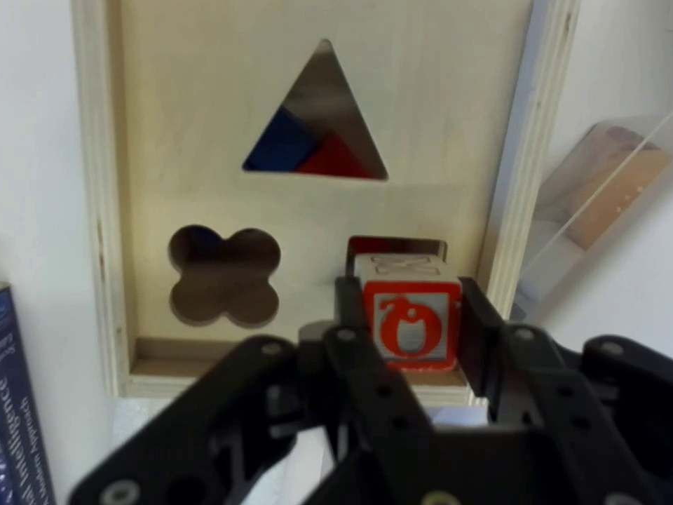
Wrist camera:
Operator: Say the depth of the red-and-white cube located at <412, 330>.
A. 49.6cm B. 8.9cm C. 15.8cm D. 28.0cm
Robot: C.
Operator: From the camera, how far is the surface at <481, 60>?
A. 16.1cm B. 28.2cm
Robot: A.
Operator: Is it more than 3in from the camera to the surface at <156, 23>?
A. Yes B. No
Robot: A.
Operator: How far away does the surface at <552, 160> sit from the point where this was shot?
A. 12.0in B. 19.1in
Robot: A.
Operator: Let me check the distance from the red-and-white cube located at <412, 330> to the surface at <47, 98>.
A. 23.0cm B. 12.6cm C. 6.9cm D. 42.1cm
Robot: A.
